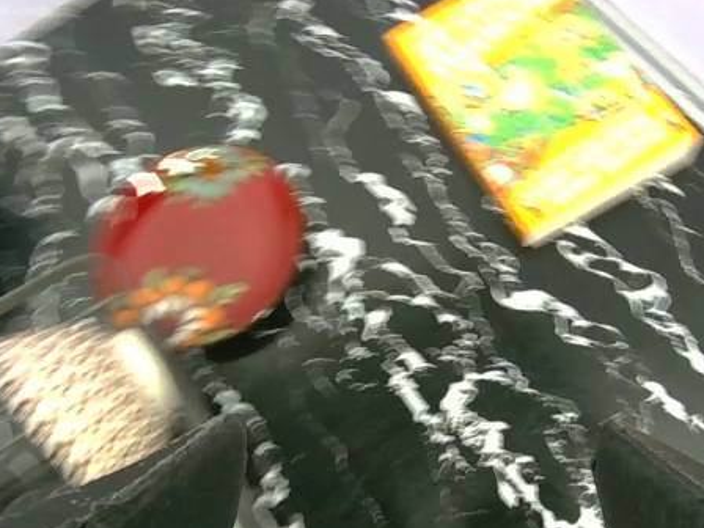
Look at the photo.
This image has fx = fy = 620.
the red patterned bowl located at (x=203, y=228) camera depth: 44.9 centimetres.
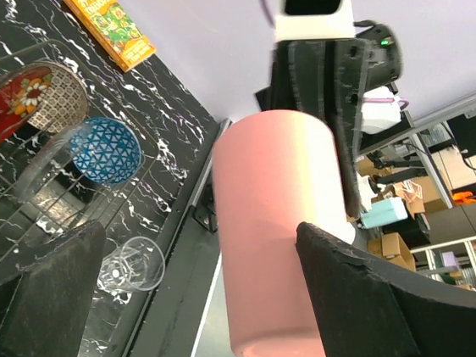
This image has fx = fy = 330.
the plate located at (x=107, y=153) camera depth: 55.4 centimetres.
